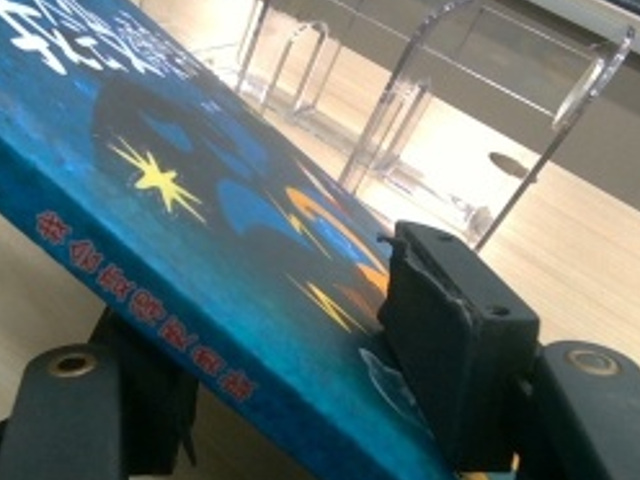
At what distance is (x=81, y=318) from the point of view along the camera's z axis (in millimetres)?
212

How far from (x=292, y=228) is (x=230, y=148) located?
0.043 metres

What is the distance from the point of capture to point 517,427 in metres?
0.078

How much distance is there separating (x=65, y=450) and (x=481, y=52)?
31.4 cm

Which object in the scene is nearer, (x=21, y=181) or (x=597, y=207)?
(x=21, y=181)

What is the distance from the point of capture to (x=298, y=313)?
85 millimetres

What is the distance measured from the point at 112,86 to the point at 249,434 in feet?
0.465

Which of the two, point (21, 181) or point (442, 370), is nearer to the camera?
point (21, 181)

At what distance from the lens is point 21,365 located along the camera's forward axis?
0.185 metres

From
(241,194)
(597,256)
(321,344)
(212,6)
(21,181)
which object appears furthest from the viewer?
(597,256)

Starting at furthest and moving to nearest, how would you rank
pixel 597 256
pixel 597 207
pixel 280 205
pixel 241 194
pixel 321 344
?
1. pixel 597 207
2. pixel 597 256
3. pixel 280 205
4. pixel 241 194
5. pixel 321 344

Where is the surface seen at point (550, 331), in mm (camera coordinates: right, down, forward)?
(132, 53, 346)

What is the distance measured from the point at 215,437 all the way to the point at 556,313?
0.247 metres

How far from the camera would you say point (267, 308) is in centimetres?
7.8

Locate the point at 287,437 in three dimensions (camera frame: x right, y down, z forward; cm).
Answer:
(-0.4, 2.4, 7.0)

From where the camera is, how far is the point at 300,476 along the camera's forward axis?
0.201 meters

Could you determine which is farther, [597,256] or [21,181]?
[597,256]

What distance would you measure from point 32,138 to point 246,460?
0.160 metres

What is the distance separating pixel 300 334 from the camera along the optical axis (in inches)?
3.15

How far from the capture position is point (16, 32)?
85mm

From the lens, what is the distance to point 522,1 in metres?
1.463

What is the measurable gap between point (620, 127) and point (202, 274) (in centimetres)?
163.9

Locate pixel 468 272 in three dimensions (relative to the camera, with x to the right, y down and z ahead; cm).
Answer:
(2.2, 0.5, 8.9)
